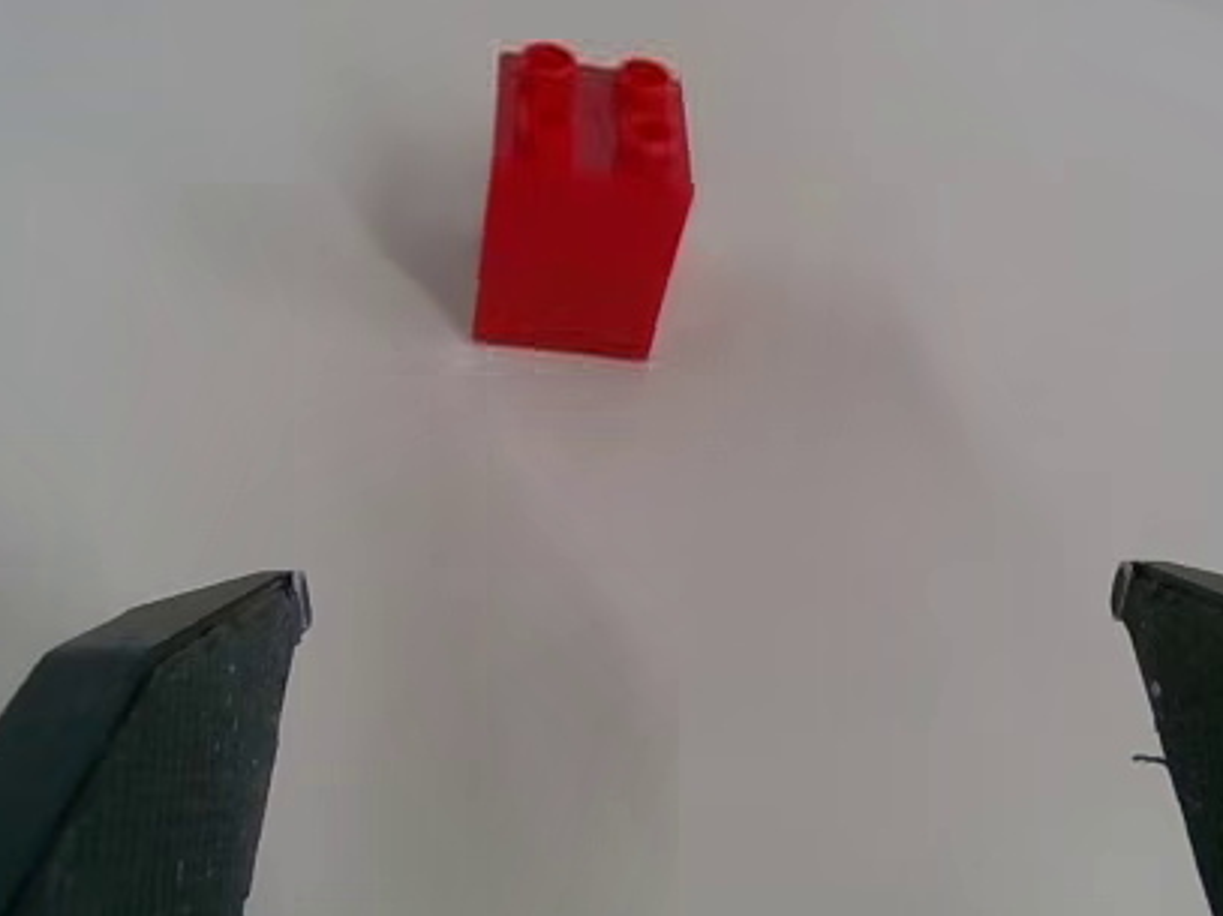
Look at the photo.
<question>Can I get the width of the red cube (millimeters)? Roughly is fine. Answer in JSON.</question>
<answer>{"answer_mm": 31}</answer>
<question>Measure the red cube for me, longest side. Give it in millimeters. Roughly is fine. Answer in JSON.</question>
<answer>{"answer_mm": 48}</answer>
